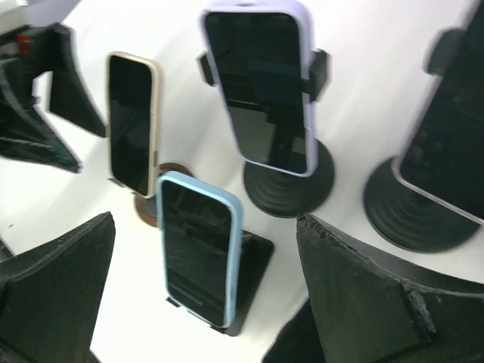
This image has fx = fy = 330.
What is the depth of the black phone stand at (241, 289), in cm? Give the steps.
True size ≈ 11.2 cm
Opposite edges: (227, 334), (260, 237)
Size in the image = √((260 − 227)² + (334 − 237)²) = 102 px
Distance from the camera = focal length × true size ÷ size in the image = 330 × 11.2 ÷ 102 = 36.2 cm
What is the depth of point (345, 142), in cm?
40.1
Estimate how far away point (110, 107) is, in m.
0.353
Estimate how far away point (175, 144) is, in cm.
48.1
